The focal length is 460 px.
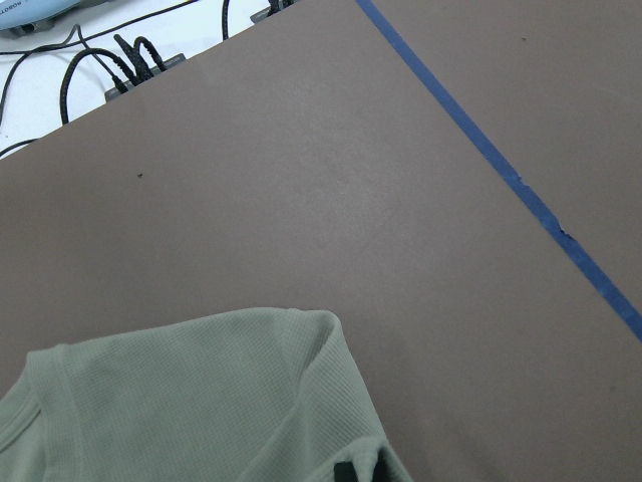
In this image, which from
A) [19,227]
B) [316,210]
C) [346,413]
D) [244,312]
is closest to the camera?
[346,413]

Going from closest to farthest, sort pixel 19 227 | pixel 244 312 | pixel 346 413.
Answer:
pixel 346 413
pixel 244 312
pixel 19 227

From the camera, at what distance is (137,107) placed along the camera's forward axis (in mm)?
361

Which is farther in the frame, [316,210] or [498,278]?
[316,210]

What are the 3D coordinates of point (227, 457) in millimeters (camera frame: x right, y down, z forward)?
(-52, 119, 254)

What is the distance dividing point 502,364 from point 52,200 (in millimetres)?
322

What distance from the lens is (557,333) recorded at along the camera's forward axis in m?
0.257

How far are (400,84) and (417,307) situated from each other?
0.541ft

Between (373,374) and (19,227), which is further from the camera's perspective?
(19,227)

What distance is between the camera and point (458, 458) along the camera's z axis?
0.789ft

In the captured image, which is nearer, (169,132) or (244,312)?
(244,312)

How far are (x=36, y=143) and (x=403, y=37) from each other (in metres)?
0.295

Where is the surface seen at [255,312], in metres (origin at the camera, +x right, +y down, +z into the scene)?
(-0.041, 0.044, 0.281)

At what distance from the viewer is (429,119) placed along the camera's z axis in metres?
0.322

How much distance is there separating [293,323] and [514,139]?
7.44 inches

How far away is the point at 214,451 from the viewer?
25.7 centimetres

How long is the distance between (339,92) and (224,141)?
0.092 meters

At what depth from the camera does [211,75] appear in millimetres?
363

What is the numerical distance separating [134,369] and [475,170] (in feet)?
0.813

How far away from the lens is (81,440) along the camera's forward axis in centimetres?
26.9

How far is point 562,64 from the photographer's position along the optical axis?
0.324m

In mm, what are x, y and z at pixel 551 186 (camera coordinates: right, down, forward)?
(144, -33, 291)

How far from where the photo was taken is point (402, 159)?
313 millimetres
